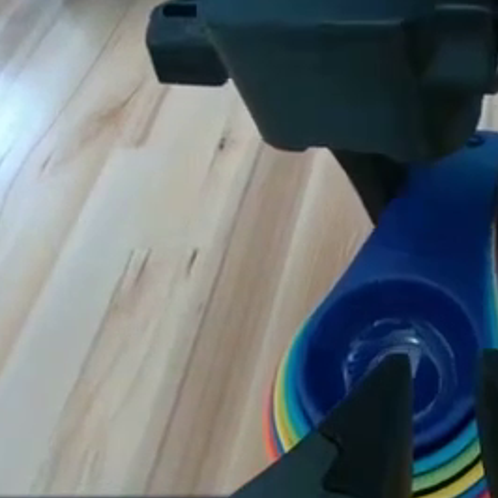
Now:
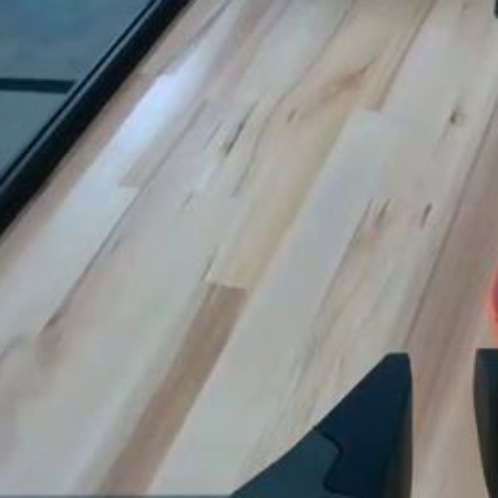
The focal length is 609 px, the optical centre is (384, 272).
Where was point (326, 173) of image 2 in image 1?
[82, 226]
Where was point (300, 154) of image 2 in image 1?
[53, 208]
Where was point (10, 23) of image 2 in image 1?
out of view
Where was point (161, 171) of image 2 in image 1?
out of view
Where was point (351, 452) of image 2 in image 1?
on the gripper
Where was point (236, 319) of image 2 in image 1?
out of view
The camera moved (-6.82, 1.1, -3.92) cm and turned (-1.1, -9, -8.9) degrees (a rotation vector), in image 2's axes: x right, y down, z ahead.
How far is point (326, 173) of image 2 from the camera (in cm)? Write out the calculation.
Match in image 1: (82, 226)
Lens distortion: small
With the camera's turn undone = (82, 226) rotated by (1.1, 9, 8.9) degrees = (203, 181)
Disparity in x = 203 - 326 = -123 px
Pixels from centre = 203 - 384 = -181 px
Depth = (focal length * move right - pixels from centre * move ahead) / disparity = (609 * (-6.82) - (-181) * (-3.92)) / (-123) = (-4153.38 - 709.52) / (-123) = -4862.9 / (-123) = 39.5 cm
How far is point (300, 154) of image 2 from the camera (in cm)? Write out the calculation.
Match in image 1: (53, 208)
Lens distortion: small
With the camera's turn undone = (53, 208) rotated by (1.1, 9, 8.9) degrees = (180, 161)
Disparity in x = 180 - 300 = -120 px
Pixels from centre = 180 - 384 = -204 px
Depth = (focal length * move right - pixels from centre * move ahead) / disparity = (609 * (-6.82) - (-204) * (-3.92)) / (-120) = (-4153.38 - 799.68) / (-120) = -4953.06 / (-120) = 41.3 cm
